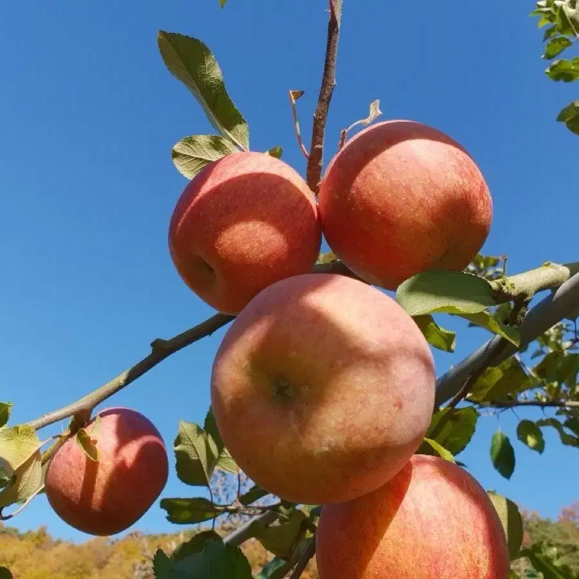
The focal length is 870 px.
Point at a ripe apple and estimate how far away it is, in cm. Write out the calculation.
Position in the image: (323, 389)
Edges: (298, 501), (346, 277)
Size in the image = √((346 - 298)² + (501 - 277)²) = 229 px
Real size ≈ 7.9 cm
Distance from the camera = focal length × real size / size in the image = 870 × 7.9 / 229 = 30.0 cm
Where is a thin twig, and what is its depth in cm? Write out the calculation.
Position in the image: (295, 119)
Edges: (293, 91), (306, 158)
Size in the image = √((306 - 293)² + (158 - 91)²) = 68 px
Real size ≈ 3.3 cm
Distance from the camera = focal length × real size / size in the image = 870 × 3.3 / 68 = 42.2 cm
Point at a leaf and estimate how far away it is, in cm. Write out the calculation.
Position in the image: (203, 83)
Edges: (162, 30), (248, 148)
Size in the image = √((248 - 162)² + (148 - 30)²) = 146 px
Real size ≈ 7.3 cm
Distance from the camera = focal length × real size / size in the image = 870 × 7.3 / 146 = 43.5 cm
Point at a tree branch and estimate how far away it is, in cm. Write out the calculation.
Position in the image: (134, 371)
Edges: (37, 429), (226, 315)
Size in the image = √((226 - 37)² + (429 - 315)²) = 221 px
Real size ≈ 11.0 cm
Distance from the camera = focal length × real size / size in the image = 870 × 11.0 / 221 = 43.3 cm
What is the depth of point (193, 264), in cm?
40.7
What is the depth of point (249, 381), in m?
0.31
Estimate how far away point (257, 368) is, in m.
0.31
